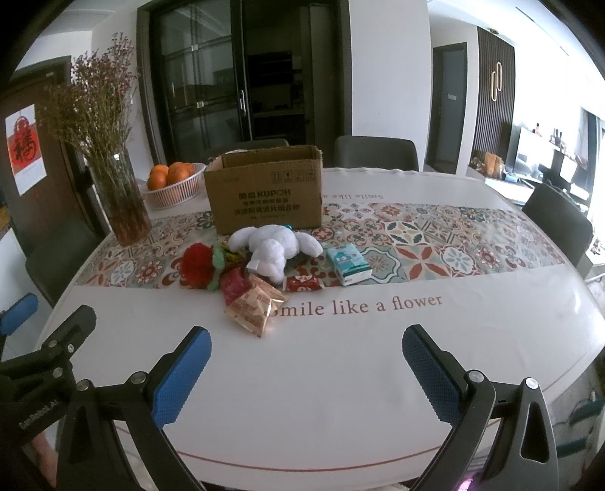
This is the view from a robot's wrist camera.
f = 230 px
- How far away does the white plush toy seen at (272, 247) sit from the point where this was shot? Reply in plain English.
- From the look of it, the white plush toy seen at (272, 247) is 33.3 cm from the camera.
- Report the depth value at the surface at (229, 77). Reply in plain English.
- From the viewpoint of this photo, the surface at (229, 77) is 122.2 cm away.
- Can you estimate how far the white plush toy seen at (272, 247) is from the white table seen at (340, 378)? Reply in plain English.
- The estimated distance from the white plush toy seen at (272, 247) to the white table seen at (340, 378) is 20.0 cm.
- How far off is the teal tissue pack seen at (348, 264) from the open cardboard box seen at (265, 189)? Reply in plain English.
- The segment joining the open cardboard box seen at (265, 189) and the teal tissue pack seen at (348, 264) has a length of 21.4 cm.
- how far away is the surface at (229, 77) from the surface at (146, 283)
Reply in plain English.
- The direct distance between the surface at (146, 283) and the surface at (229, 77) works out to 161.1 cm.
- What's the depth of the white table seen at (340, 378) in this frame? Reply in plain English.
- The white table seen at (340, 378) lies at roughly 25.2 cm from the camera.
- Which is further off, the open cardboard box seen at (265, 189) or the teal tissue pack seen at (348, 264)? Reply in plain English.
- Given the open cardboard box seen at (265, 189) and the teal tissue pack seen at (348, 264), the farther one from the lens is the open cardboard box.
